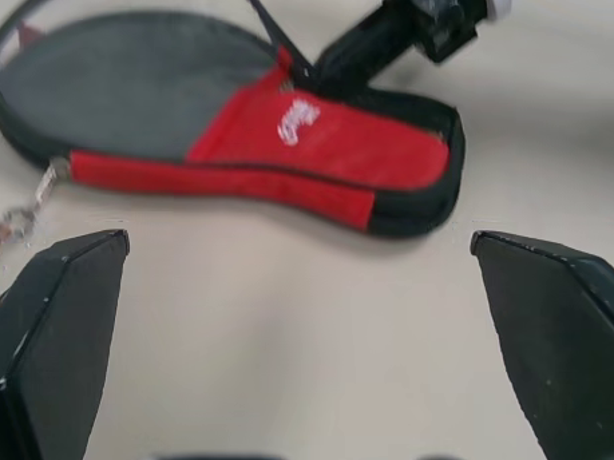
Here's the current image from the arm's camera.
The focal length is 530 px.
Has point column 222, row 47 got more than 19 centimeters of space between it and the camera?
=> yes
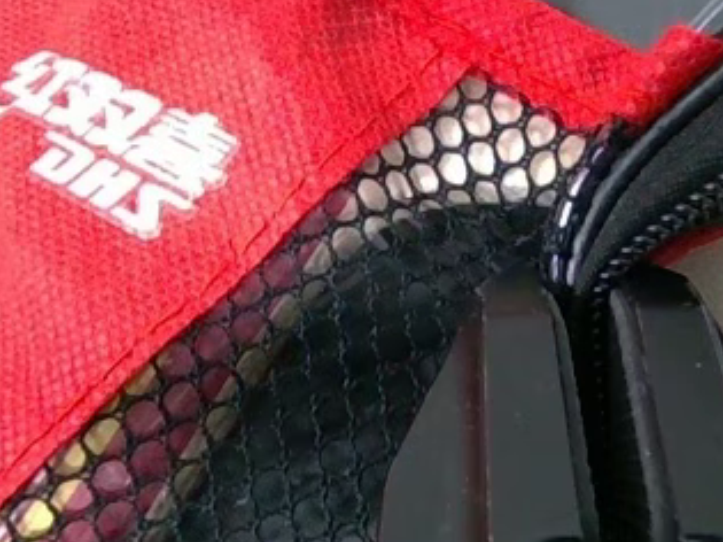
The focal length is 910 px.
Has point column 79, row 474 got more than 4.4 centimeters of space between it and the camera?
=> yes
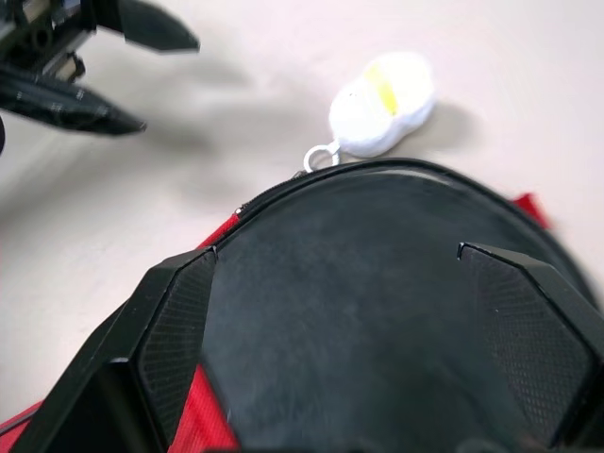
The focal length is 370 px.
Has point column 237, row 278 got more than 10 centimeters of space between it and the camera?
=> yes
